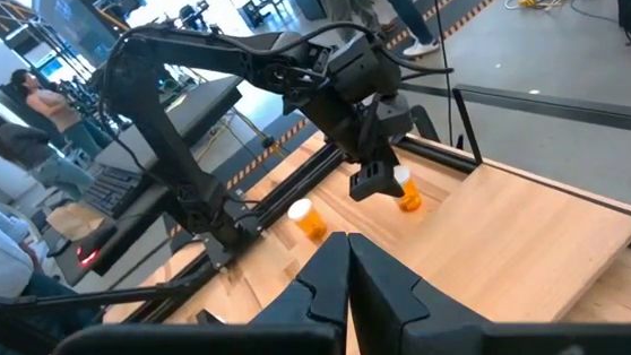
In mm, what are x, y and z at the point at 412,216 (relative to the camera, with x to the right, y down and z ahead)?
(154, 62, 585)

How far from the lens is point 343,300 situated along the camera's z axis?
66mm

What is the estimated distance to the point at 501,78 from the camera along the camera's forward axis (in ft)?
7.058

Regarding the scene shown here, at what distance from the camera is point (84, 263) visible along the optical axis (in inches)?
36.86

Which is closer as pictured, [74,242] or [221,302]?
[221,302]

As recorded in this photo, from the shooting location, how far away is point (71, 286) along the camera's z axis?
92.0 cm

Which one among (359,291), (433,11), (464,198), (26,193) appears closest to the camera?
(359,291)

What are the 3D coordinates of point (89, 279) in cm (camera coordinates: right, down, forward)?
(-59.1, 26.8, 95.4)

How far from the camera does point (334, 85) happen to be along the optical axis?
1.455 ft

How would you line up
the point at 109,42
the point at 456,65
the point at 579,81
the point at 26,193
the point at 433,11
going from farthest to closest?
1. the point at 26,193
2. the point at 433,11
3. the point at 456,65
4. the point at 579,81
5. the point at 109,42

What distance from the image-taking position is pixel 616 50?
5.974 ft

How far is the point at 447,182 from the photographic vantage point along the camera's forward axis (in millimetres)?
598

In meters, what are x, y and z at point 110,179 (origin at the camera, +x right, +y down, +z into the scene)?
(-0.708, 0.006, 1.264)

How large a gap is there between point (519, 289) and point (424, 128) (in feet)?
1.366

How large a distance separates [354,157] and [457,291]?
213 millimetres

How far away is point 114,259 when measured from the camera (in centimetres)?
97.3

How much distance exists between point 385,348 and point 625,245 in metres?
0.423

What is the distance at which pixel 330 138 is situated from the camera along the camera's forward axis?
495 millimetres

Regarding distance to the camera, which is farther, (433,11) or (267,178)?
(433,11)

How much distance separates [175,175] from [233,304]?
0.248m

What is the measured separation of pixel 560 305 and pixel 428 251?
0.503 ft

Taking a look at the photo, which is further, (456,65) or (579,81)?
(456,65)

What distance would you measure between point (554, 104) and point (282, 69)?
0.285 m
